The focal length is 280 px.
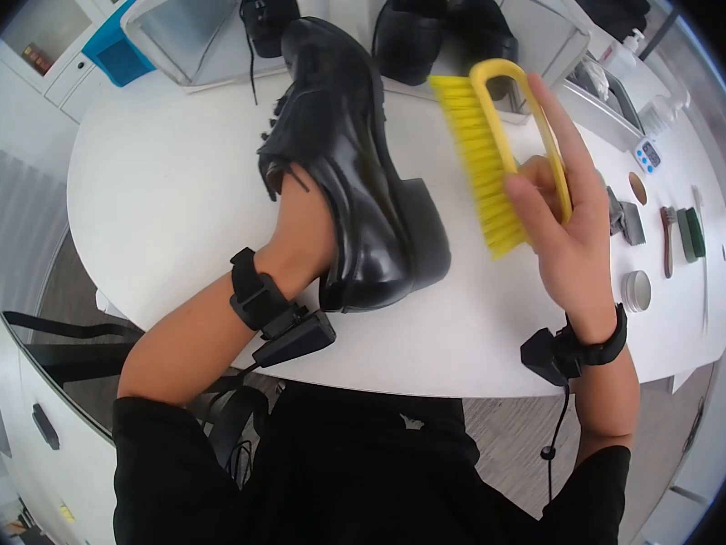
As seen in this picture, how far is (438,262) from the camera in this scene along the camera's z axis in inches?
8.09

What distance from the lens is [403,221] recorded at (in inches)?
7.64

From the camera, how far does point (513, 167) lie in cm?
16.0

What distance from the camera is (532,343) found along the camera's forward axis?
0.195 meters

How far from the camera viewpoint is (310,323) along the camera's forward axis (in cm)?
21.3

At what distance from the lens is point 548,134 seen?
0.133 metres

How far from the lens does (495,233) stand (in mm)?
182

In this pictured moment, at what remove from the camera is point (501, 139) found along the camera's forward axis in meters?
0.156
